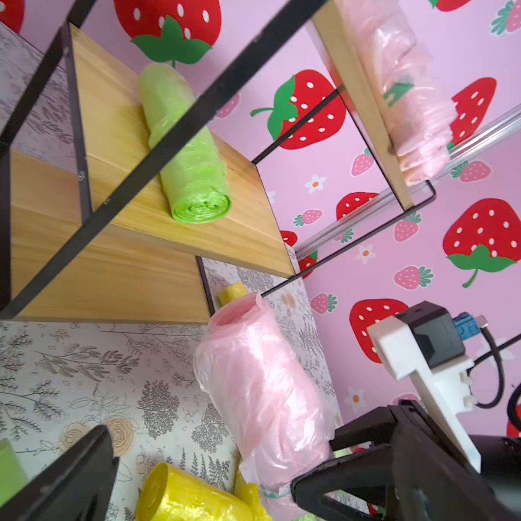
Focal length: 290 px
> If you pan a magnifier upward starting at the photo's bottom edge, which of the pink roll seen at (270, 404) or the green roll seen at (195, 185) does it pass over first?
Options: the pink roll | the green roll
the pink roll
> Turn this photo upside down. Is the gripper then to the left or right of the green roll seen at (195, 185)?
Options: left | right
left
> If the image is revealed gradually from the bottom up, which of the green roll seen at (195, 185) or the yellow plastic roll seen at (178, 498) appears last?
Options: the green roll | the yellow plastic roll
the green roll
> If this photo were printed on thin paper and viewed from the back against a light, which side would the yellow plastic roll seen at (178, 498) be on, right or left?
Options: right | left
right
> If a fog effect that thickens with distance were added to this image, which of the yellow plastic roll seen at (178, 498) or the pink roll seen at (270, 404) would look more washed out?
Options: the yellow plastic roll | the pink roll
the yellow plastic roll
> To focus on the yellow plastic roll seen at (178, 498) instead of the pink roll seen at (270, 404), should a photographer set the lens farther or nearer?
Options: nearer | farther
farther
